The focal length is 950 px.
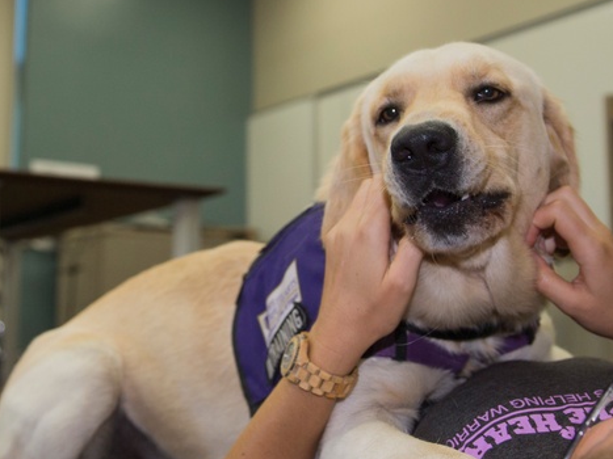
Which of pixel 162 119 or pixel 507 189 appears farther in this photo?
pixel 162 119

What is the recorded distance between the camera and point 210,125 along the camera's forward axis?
29.2 feet

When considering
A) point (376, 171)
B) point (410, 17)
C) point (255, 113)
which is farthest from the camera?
point (255, 113)

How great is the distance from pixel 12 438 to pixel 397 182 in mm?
815

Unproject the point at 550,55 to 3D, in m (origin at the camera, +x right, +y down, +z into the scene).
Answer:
(1.56, -1.11, 6.12)

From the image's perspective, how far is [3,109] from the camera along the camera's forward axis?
8077mm

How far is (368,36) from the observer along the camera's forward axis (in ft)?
25.5

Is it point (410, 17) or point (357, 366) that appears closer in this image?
point (357, 366)

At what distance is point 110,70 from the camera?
27.8 feet

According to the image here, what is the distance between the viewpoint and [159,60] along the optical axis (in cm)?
873

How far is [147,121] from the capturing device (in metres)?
8.62

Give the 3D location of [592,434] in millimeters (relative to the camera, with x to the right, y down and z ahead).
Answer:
(243, 175, 799)

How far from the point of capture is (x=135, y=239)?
7235 mm

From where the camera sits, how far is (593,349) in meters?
4.45

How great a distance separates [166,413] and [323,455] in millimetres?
502

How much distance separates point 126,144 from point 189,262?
689 cm

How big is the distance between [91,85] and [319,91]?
6.55 feet

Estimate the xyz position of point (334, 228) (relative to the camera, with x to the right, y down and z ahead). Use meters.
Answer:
(0.04, 0.00, 1.26)

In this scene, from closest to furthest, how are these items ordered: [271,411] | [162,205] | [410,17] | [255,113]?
[271,411] < [162,205] < [410,17] < [255,113]

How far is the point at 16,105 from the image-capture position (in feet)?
26.7

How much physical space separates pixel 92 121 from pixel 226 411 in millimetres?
7118

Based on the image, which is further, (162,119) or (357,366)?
(162,119)

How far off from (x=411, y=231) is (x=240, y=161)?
7.87 meters
